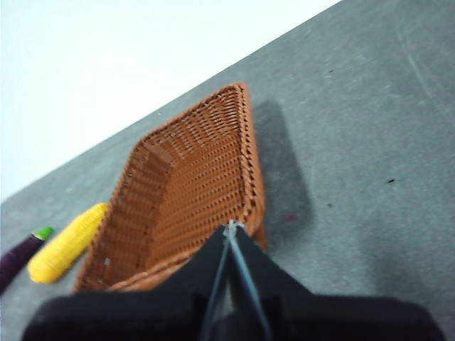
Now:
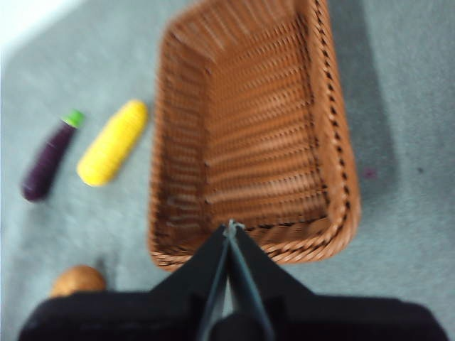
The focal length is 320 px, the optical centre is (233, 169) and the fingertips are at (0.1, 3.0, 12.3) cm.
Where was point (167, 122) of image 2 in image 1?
[122, 200]
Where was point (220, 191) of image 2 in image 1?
[161, 258]
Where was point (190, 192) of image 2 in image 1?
[130, 260]
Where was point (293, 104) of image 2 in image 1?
[231, 179]
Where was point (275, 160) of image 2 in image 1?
[213, 220]
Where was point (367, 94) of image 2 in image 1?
[287, 166]
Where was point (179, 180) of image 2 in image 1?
[122, 248]
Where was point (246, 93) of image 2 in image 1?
[196, 181]
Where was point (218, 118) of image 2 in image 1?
[170, 202]
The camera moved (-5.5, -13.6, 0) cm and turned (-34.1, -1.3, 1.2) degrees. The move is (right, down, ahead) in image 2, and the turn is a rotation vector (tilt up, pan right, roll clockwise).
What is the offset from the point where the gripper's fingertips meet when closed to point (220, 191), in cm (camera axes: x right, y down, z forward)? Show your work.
Match in image 1: (161, 258)
Lens distortion: small
With the camera's turn undone = (161, 258) rotated by (34.1, 1.3, -1.2) degrees = (168, 63)
Disparity in y = 63 − 191 = -128 px
Pixels from centre = 63 − 169 = -106 px
Depth = (focal length × move down − pixels from centre × move ahead) / disparity = (320 × (-13.6) − (-106) × 0) / (-128) = (-4352 − 0) / (-128) = -4352 / (-128) = 34.0 cm
Right of the camera = (x − centre x) × depth / focal length = (220 − 233) × 34.0 / 320 = -1.4 cm
Down from the camera = (y − centre y) × depth / focal length = (191 − 169) × 34.0 / 320 = 2.3 cm
Offset = (right, down, depth) − fingertips = (-1.4, 2.3, 34.0) − (0.1, 3.0, 12.3) = (-1.5, -0.7, 21.7) cm
Would the fingertips close on that exact spot? no
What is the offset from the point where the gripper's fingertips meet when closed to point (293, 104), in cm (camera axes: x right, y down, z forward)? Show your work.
Match in image 1: (231, 179)
Lens distortion: small
With the camera's turn undone = (231, 179) rotated by (34.1, 1.3, -1.2) degrees = (237, -33)
Disparity in y = -33 − 104 = -137 px
Pixels from centre = -33 − 169 = -202 px
Depth = (focal length × move down − pixels from centre × move ahead) / disparity = (320 × (-13.6) − (-202) × 0) / (-137) = (-4352 − 0) / (-137) = -4352 / (-137) = 31.8 cm
Right of the camera = (x − centre x) × depth / focal length = (293 − 233) × 31.8 / 320 = 6.0 cm
Down from the camera = (y − centre y) × depth / focal length = (104 − 169) × 31.8 / 320 = -6.5 cm
Offset = (right, down, depth) − fingertips = (6.0, -6.5, 31.8) − (0.1, 3.0, 12.3) = (5.9, -9.5, 19.5) cm
Would the fingertips close on that exact spot? no
